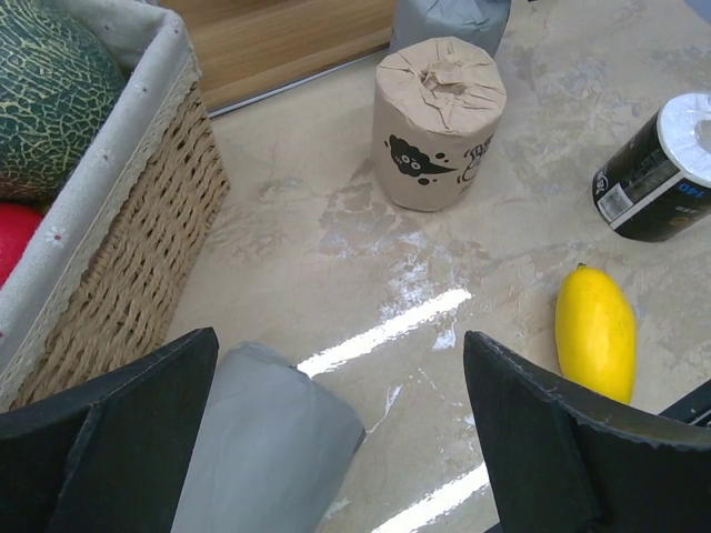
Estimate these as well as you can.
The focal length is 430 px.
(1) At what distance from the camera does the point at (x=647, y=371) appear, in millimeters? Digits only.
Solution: 384
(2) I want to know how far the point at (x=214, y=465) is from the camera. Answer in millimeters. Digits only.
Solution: 237
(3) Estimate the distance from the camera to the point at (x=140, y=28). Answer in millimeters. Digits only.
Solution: 266
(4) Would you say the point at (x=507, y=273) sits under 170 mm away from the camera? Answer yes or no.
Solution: no
